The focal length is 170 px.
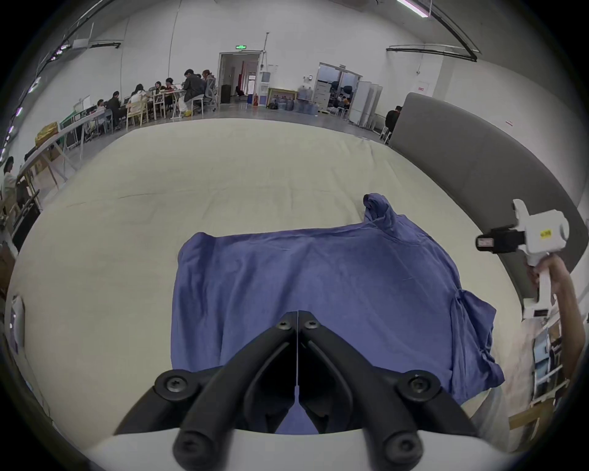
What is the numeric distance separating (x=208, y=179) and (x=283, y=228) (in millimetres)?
234

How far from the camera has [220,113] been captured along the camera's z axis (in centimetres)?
361.8

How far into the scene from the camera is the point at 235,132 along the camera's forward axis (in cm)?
66.9

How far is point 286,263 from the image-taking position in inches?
9.65

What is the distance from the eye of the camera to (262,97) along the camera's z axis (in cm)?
471.7

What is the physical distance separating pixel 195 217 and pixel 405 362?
0.40m

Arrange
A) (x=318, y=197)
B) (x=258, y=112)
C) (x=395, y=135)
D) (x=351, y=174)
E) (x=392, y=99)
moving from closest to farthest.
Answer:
(x=318, y=197), (x=351, y=174), (x=395, y=135), (x=258, y=112), (x=392, y=99)

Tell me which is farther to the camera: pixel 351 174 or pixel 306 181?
pixel 351 174

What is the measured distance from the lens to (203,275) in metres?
0.21

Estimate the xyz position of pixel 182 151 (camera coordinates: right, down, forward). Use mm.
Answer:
(-384, -290, 476)

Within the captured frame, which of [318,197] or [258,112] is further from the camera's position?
[258,112]

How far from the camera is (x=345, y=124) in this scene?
16.593ft

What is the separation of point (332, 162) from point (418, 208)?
1.095 feet

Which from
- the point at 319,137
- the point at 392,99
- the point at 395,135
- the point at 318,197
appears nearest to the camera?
the point at 318,197

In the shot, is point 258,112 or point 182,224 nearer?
point 182,224

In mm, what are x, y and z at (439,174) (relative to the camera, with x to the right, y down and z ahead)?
(848, -359, 753)

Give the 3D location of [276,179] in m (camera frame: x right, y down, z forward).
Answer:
(-0.045, -0.140, 0.414)

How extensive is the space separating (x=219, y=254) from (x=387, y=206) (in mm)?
326

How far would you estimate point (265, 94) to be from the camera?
465.0cm

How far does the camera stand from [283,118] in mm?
3884

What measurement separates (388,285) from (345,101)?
27.033 feet

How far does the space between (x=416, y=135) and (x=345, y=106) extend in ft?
23.80

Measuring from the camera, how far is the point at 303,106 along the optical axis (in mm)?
4809
